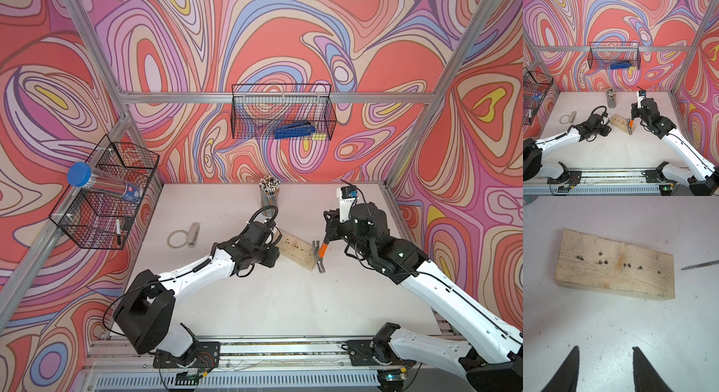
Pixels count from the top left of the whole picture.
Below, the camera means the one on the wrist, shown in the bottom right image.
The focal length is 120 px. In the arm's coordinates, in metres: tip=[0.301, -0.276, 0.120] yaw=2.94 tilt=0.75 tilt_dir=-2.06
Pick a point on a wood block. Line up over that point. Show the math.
Wood block: pixel (614, 266)
Where the gripper would land: (589, 335)
Gap right in the image ~ 0.032 m
Gap up in the image ~ 0.102 m
Image right, in the arm's axes = (cos(yaw), sin(yaw)) = (cos(2.94), sin(2.94)) = (-0.980, 0.200)
Image up, in the arm's axes = (-sin(yaw), cos(yaw)) = (-0.200, -0.980)
Move = gap right * image right + gap up * image up = 0.032 * (-0.980, 0.200) + 0.102 * (-0.200, -0.980) = (-0.052, -0.094) m
Target = tip + move = (0.301, -0.276) + (-0.052, -0.094) = (0.249, -0.370) m
Distance to move = sqrt((-0.052)**2 + (-0.094)**2) = 0.107 m
Already lined up (within 0.02 m)? 0.107 >= 0.02, so no
